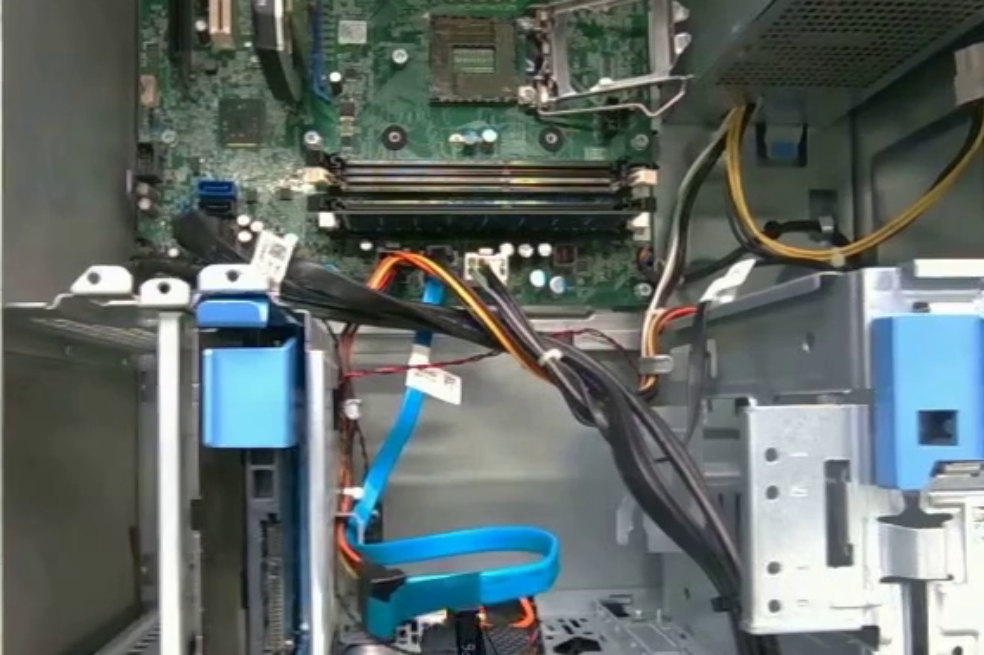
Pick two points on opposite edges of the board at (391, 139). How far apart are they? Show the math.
True span ≈ 24.2 cm
Endpoints: (140, 139), (652, 139)
Span in pixels = 652 − 140 = 512 px
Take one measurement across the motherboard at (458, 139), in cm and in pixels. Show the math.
True span ≈ 24.2 cm
Endpoints: (139, 139), (652, 139)
Span in pixels = 652 − 139 = 513 px
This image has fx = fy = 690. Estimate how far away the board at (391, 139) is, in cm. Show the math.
Distance from the camera = focal length × true span / span in pixels = 690 × 24.2 / 512 = 32.6 cm
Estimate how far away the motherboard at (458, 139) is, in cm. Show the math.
Distance from the camera = focal length × true span / span in pixels = 690 × 24.2 / 513 = 32.5 cm
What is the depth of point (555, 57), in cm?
32.1
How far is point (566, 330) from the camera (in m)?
0.33
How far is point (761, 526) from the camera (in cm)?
18.1
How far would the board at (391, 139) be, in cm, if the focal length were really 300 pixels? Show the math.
Distance from the camera = focal length × true span / span in pixels = 300 × 24.2 / 512 = 14.2 cm
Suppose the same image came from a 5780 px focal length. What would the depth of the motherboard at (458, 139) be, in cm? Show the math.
Distance from the camera = focal length × true span / span in pixels = 5780 × 24.2 / 513 = 272.7 cm
